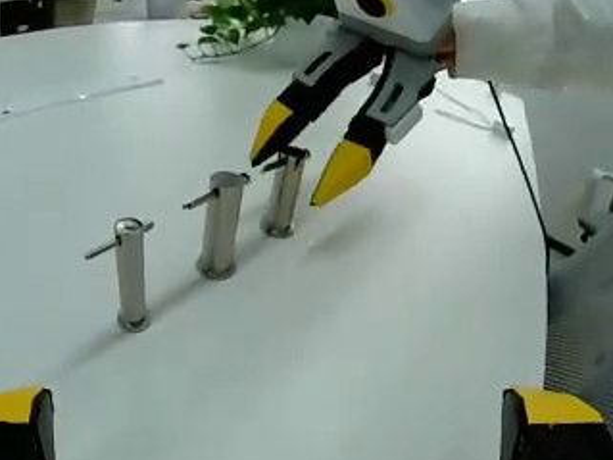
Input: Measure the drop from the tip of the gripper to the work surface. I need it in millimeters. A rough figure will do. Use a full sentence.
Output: The fingertips are 63 millimetres off the work surface.
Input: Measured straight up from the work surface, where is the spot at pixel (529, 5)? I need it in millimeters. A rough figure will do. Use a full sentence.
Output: The spot at pixel (529, 5) is 222 millimetres above the work surface.
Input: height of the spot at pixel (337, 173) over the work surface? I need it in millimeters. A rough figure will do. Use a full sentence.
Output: Relative to the work surface, the height of the spot at pixel (337, 173) is 65 millimetres.
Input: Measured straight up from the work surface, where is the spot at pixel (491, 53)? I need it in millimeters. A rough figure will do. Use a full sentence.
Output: Relative to the work surface, the height of the spot at pixel (491, 53) is 169 millimetres.
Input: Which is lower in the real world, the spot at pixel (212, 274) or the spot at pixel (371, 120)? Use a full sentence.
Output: The one that's lower is the spot at pixel (212, 274).
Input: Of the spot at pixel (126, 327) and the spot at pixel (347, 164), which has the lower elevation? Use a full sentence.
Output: Of the spot at pixel (126, 327) and the spot at pixel (347, 164), the spot at pixel (126, 327) is lower.
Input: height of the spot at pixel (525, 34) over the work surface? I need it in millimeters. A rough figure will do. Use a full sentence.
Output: Relative to the work surface, the height of the spot at pixel (525, 34) is 195 millimetres.
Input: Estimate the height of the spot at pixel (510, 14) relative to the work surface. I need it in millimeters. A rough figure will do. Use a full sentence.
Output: Measured up from the work surface, the spot at pixel (510, 14) is at 206 millimetres.
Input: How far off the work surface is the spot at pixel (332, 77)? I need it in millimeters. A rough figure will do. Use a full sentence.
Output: Relative to the work surface, the height of the spot at pixel (332, 77) is 115 millimetres.
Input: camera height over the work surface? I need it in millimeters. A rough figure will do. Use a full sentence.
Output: The camera is 172 millimetres above the work surface.
